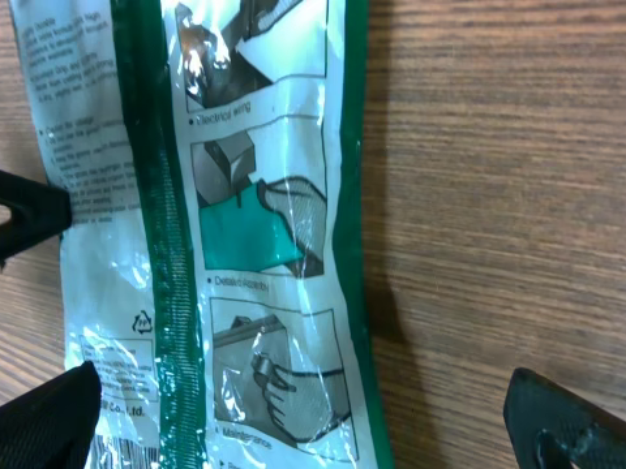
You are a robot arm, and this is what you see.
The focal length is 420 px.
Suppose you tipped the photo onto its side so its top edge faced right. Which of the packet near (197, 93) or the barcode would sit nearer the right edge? the packet
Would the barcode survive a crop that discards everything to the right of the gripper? yes
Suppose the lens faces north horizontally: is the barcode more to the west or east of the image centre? west
